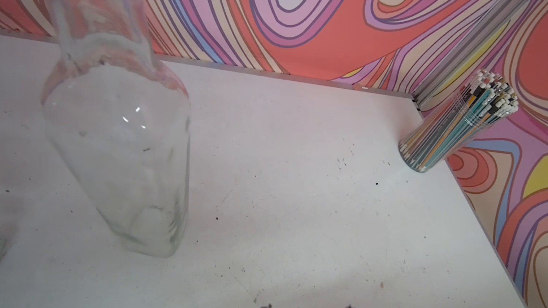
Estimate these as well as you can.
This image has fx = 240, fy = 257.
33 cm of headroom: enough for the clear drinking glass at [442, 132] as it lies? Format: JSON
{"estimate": true}
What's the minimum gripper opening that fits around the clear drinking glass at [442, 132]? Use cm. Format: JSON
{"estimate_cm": 8.3}
